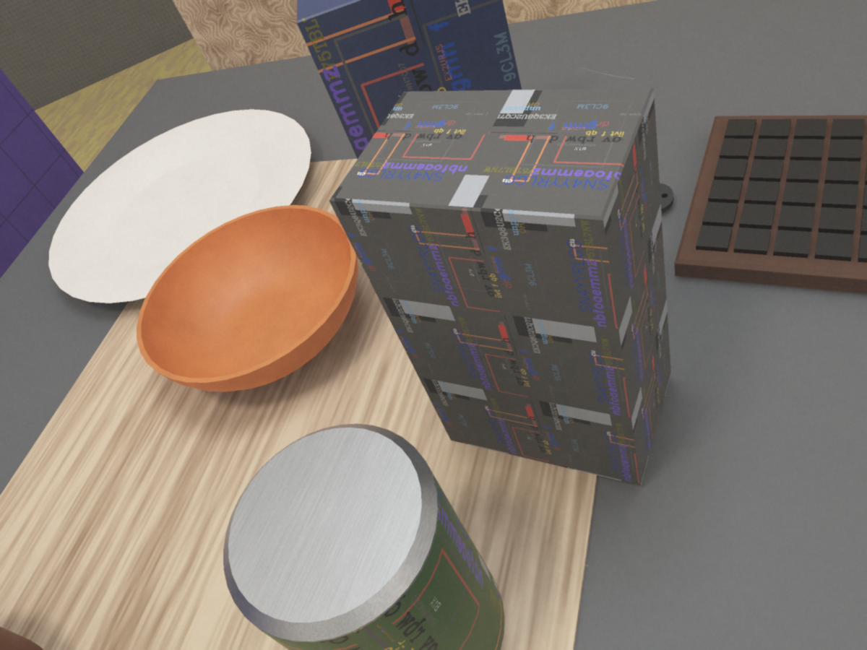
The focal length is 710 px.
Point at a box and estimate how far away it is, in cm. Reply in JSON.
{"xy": [523, 266], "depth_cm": 23.2}
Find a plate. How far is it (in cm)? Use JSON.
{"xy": [174, 200], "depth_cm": 58.4}
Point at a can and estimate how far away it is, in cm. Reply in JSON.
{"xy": [357, 550], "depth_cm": 21.6}
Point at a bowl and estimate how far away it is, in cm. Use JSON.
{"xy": [250, 300], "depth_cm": 47.4}
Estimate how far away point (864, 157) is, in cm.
39.3
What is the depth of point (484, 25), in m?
0.360
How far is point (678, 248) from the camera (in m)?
0.391
